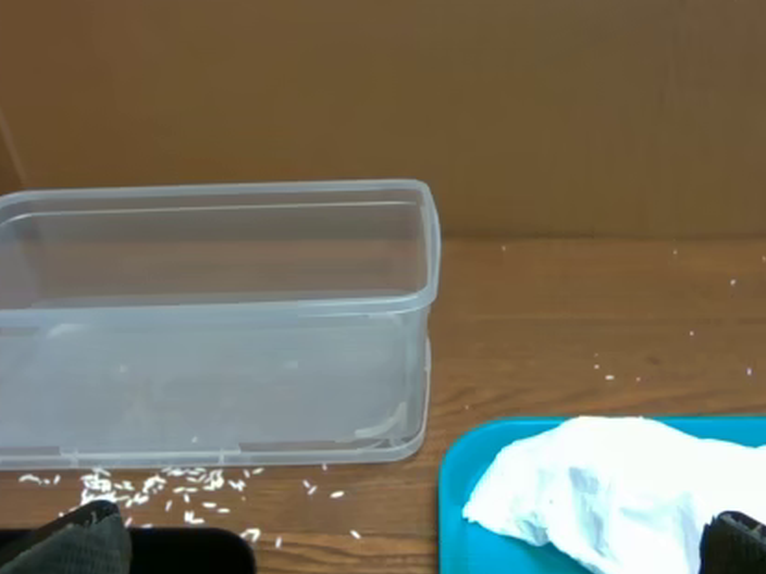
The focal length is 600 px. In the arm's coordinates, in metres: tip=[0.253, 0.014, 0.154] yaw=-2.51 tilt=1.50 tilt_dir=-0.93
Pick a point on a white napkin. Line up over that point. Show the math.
White napkin: pixel (607, 487)
Going straight down, the gripper lands: below the picture
Gap right in the picture ≈ 0.082 m
Gap up in the picture ≈ 0.127 m
Picture right, in the arm's axes = (cos(yaw), sin(yaw)) = (cos(-2.51), sin(-2.51)) = (-0.807, -0.590)
Picture up, in the arm's axes = (-sin(yaw), cos(yaw)) = (0.590, -0.807)
Move = gap right × picture right + gap up × picture up = 0.082 × (-0.807, -0.590) + 0.127 × (0.590, -0.807) = (0.009, -0.151) m
Goal = tip + move = (0.253, 0.014) + (0.009, -0.151) = (0.262, -0.137) m
Distance to move = √(0.009² + (-0.151)²) = 0.151 m
Lined up before moving (within 0.02 m)? 0.151 ≥ 0.02, so no
